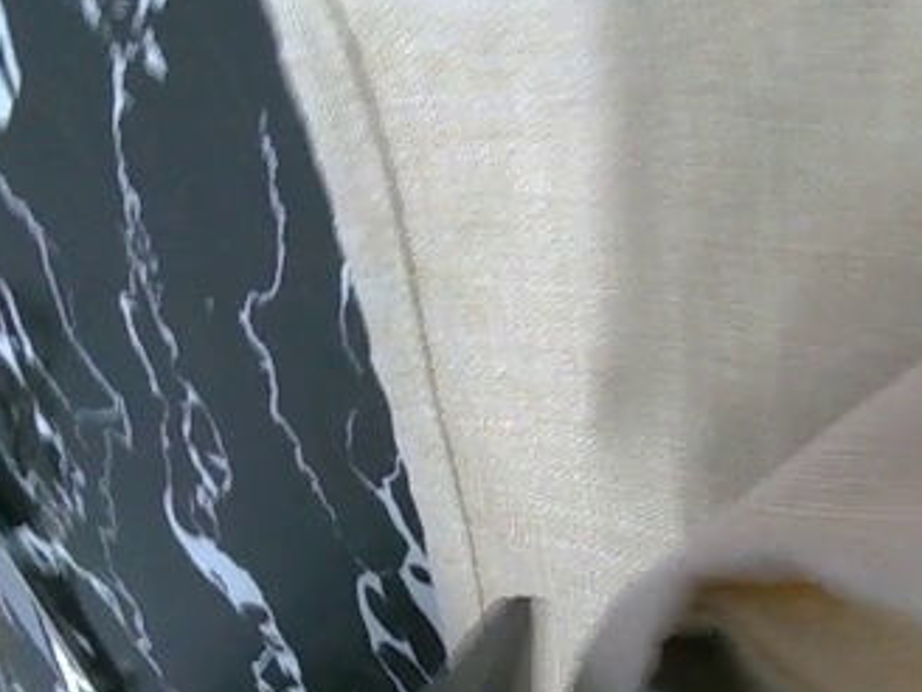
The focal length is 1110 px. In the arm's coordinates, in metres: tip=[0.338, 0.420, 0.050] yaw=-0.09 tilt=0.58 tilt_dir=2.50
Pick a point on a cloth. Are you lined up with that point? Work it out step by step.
Cloth: pixel (917, 240)
Going straight down, the gripper lands at: (706, 506)
Offset right in the image ~ 0.027 m
Offset up in the image ~ 0.049 m
Image right, in the arm's axes = (cos(yaw), sin(yaw)) = (cos(-0.09), sin(-0.09)) = (0.996, -0.090)
Image up, in the arm's axes = (-sin(yaw), cos(yaw)) = (0.090, 0.996)
Move = offset right * image right + offset up * image up = 0.027 * (0.996, -0.090) + 0.049 * (0.090, 0.996) = (0.031, 0.046) m
New position = tip + move = (0.338, 0.420) + (0.031, 0.046) = (0.369, 0.466) m
Length of the move = sqrt(0.031**2 + 0.046**2) = 0.055 m
Lined up (within 0.02 m)? 0.055 >= 0.02, so no
